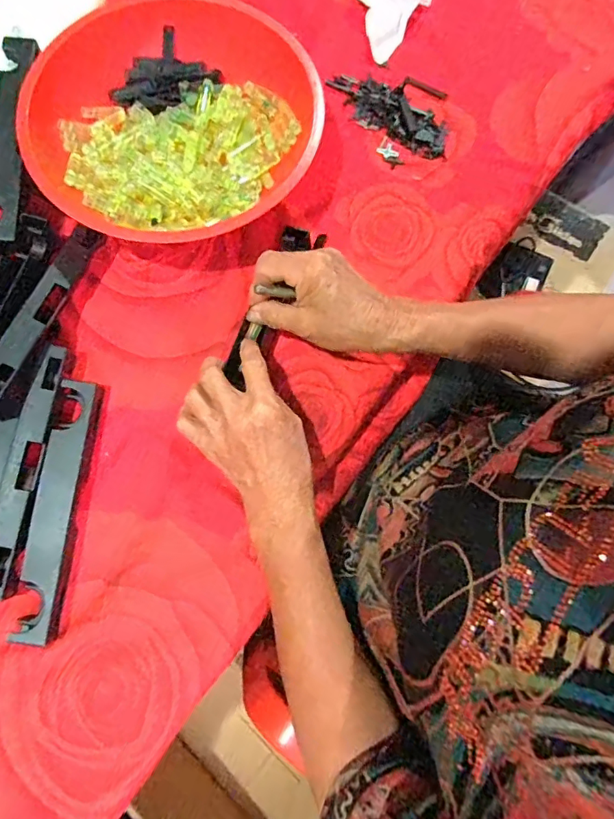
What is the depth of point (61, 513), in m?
0.381
